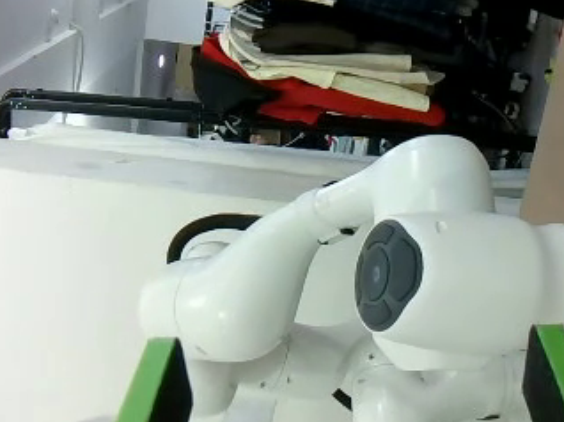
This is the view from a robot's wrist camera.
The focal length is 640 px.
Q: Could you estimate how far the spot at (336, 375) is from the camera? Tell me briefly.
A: About 95.1 cm.
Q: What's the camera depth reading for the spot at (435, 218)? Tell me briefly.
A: Estimated at 38.1 cm.
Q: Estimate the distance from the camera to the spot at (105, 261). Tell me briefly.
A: Maybe 198.5 cm.
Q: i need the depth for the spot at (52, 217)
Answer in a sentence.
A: It's 194.6 cm away.
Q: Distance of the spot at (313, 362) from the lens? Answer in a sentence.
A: I'd say 93.6 cm.
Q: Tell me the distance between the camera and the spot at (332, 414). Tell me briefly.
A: 217.9 cm.
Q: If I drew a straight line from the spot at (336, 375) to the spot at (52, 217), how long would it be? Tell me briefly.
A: 129.8 cm or so.
